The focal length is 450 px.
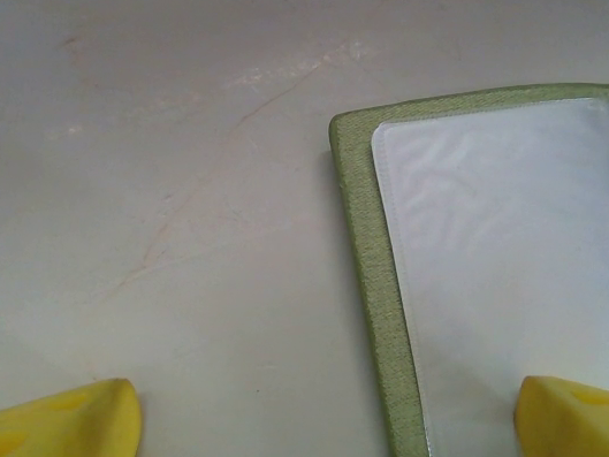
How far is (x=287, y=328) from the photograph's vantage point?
0.335ft

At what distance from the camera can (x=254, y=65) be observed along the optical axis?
0.11 metres

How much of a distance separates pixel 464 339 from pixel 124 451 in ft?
0.25

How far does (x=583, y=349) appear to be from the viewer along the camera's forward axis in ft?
0.34

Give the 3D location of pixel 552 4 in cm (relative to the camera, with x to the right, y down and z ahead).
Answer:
(6.7, -6.1, 11.9)

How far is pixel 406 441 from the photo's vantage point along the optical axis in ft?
0.32

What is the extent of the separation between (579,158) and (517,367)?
5.5 cm

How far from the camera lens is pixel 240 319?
0.10 meters

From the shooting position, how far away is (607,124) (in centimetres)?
11.4

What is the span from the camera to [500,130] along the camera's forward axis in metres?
0.11

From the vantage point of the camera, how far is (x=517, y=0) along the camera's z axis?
0.12 metres

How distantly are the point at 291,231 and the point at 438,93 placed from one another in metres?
0.05

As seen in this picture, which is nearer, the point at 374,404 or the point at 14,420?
the point at 14,420

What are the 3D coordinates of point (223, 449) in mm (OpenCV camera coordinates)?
(-17, 48, 97)

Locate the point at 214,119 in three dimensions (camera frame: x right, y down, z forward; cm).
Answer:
(-2.1, -2.6, 10.9)

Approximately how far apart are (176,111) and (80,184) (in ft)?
0.09

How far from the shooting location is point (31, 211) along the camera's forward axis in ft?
0.34

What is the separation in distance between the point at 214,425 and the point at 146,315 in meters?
0.03

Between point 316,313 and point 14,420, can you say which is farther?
point 316,313

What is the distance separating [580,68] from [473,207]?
0.163ft

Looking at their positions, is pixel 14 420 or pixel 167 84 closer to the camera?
pixel 14 420
